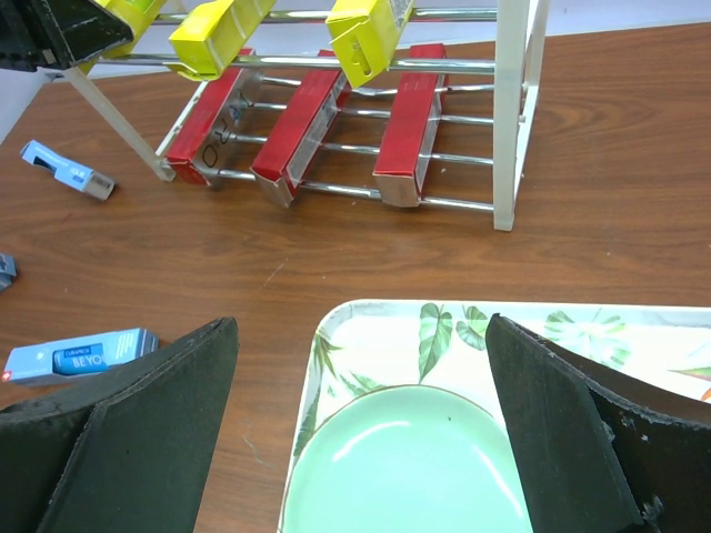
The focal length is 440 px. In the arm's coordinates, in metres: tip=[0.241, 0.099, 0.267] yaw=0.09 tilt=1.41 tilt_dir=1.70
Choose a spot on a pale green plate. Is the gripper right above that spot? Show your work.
Pale green plate: at (413, 460)
Where the gripper would land: (430, 442)
Error right in the image ≈ -0.014 m
Error up in the image ≈ -0.014 m
Image right, in the arm's axes = (cos(yaw), sin(yaw)) = (cos(0.09), sin(0.09)) = (0.996, 0.090)
Image up, in the arm's axes = (-sin(yaw), cos(yaw)) = (-0.090, 0.996)
Move = error right · image right + error up · image up = -0.014 · (0.996, 0.090) + (-0.014) · (-0.090, 0.996) = (-0.013, -0.015) m
Goal = tip + move = (0.241, 0.099) + (-0.013, -0.015) = (0.228, 0.084) m
Length of the move = √((-0.013)² + (-0.015)²) = 0.01985 m
Lined up (within 0.02 m)? 0.01985 < 0.02, so yes
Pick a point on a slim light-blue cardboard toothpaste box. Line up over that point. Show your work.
Slim light-blue cardboard toothpaste box: at (58, 361)
Where the gripper would land: (430, 442)
Error right in the image ≈ -0.382 m
Error up in the image ≈ 0.087 m
Image right, in the arm's axes = (cos(yaw), sin(yaw)) = (cos(0.09), sin(0.09)) = (0.996, 0.090)
Image up, in the arm's axes = (-sin(yaw), cos(yaw)) = (-0.090, 0.996)
Move = error right · image right + error up · image up = -0.382 · (0.996, 0.090) + 0.087 · (-0.090, 0.996) = (-0.388, 0.052) m
Goal = tip + move = (0.241, 0.099) + (-0.388, 0.052) = (-0.147, 0.151) m
Length of the move = √((-0.388)² + 0.052²) = 0.391 m
Already lined up (within 0.02 m)? 0.391 ≥ 0.02, so no
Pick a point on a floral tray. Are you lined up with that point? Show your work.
Floral tray: at (373, 344)
Where the gripper would land: (430, 442)
Error right in the image ≈ -0.048 m
Error up in the image ≈ 0.090 m
Image right, in the arm's axes = (cos(yaw), sin(yaw)) = (cos(0.09), sin(0.09)) = (0.996, 0.090)
Image up, in the arm's axes = (-sin(yaw), cos(yaw)) = (-0.090, 0.996)
Move = error right · image right + error up · image up = -0.048 · (0.996, 0.090) + 0.090 · (-0.090, 0.996) = (-0.056, 0.085) m
Goal = tip + move = (0.241, 0.099) + (-0.056, 0.085) = (0.185, 0.184) m
Length of the move = √((-0.056)² + 0.085²) = 0.102 m
Lined up (within 0.02 m)? 0.102 ≥ 0.02, so no
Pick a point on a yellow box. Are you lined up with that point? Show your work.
Yellow box: at (367, 28)
Where the gripper would land: (430, 442)
Error right in the image ≈ -0.003 m
Error up in the image ≈ 0.212 m
Image right, in the arm's axes = (cos(yaw), sin(yaw)) = (cos(0.09), sin(0.09)) = (0.996, 0.090)
Image up, in the arm's axes = (-sin(yaw), cos(yaw)) = (-0.090, 0.996)
Move = error right · image right + error up · image up = -0.003 · (0.996, 0.090) + 0.212 · (-0.090, 0.996) = (-0.022, 0.211) m
Goal = tip + move = (0.241, 0.099) + (-0.022, 0.211) = (0.219, 0.310) m
Length of the move = √((-0.022)² + 0.211²) = 0.212 m
Lined up (within 0.02 m)? 0.212 ≥ 0.02, so no
